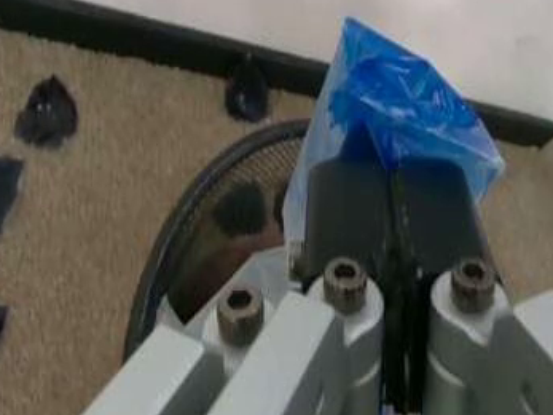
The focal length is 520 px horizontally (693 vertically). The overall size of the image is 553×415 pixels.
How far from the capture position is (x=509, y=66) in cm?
62.7

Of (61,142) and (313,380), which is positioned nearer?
(313,380)

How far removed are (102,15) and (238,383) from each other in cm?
50.6

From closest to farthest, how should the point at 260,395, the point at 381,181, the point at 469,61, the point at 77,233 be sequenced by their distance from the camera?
the point at 260,395
the point at 381,181
the point at 77,233
the point at 469,61

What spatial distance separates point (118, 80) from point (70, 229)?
5.08 inches

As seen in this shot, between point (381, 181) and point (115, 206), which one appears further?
point (115, 206)

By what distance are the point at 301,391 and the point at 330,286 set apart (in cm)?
2.1

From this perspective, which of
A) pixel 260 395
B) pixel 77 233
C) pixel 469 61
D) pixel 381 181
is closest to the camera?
pixel 260 395

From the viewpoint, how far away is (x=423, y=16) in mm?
549

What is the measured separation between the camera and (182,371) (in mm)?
76

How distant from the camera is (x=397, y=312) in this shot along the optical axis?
10.0 centimetres

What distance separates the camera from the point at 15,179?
1.624 ft

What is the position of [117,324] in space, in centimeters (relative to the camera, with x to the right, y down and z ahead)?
(-14.2, 7.8, 49.4)

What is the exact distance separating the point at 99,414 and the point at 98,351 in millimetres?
437

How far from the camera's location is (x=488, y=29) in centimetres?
57.0

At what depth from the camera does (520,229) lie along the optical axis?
724 millimetres

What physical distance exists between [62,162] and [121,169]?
0.05 meters

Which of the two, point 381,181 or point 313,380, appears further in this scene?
point 381,181

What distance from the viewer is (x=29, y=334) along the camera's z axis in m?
0.47

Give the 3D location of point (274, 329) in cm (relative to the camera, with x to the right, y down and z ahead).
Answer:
(0.0, 1.3, 7.9)

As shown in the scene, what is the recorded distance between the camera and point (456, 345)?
0.09 metres

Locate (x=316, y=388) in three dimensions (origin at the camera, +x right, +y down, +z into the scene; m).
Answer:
(0.006, 0.019, 0.077)

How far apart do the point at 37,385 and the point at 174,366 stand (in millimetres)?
432
